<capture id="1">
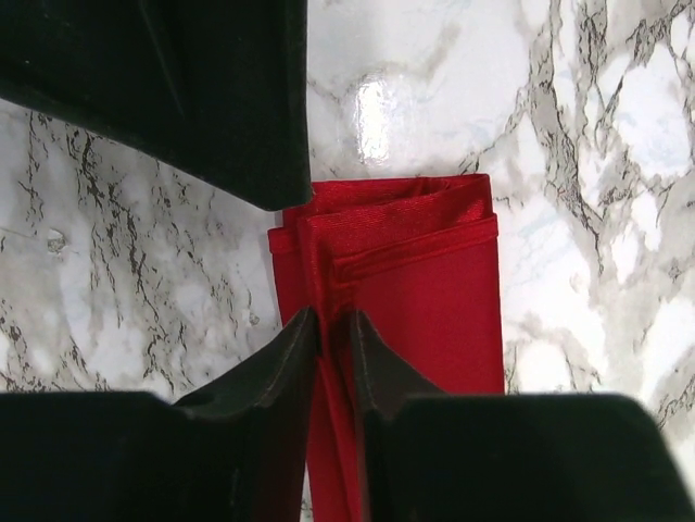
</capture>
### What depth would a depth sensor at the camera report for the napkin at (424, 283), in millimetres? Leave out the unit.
161

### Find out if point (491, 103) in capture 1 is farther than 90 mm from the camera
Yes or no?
Yes

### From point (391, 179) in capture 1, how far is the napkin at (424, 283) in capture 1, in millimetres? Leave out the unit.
41

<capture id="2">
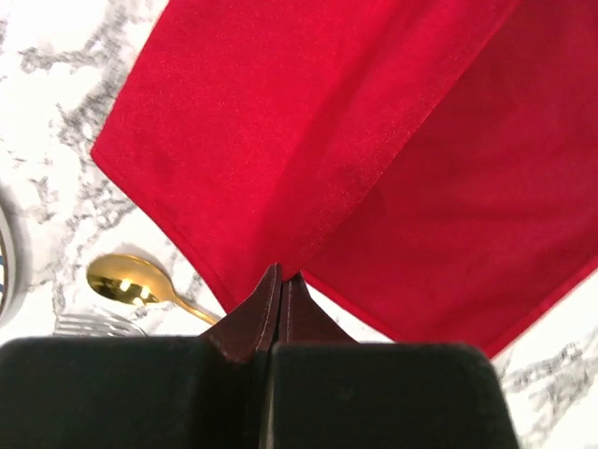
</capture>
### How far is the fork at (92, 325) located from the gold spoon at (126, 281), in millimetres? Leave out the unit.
74

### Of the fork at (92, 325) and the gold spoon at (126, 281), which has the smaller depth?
gold spoon

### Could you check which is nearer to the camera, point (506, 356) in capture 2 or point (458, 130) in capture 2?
point (458, 130) in capture 2

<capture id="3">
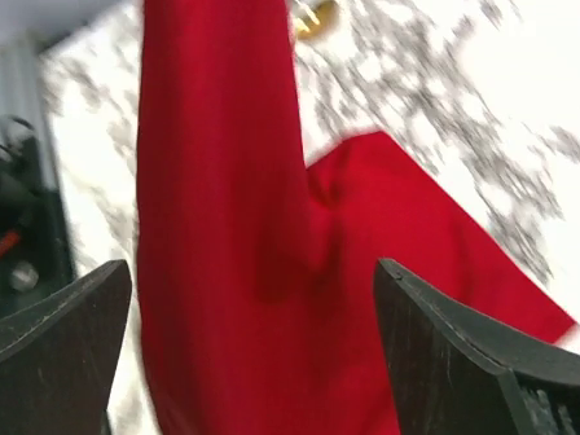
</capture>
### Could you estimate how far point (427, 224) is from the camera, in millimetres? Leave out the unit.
423

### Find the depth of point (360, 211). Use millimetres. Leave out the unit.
439

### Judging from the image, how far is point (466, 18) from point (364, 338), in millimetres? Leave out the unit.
321

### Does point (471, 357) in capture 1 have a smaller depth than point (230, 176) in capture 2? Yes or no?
Yes

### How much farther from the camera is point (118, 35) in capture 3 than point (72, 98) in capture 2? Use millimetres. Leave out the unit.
413

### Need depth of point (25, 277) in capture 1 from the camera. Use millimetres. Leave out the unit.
140

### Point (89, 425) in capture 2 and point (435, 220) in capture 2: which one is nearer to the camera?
point (89, 425) in capture 2

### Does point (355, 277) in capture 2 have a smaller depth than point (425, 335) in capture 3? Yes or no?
No

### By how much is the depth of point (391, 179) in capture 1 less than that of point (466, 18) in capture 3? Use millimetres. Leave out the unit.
330

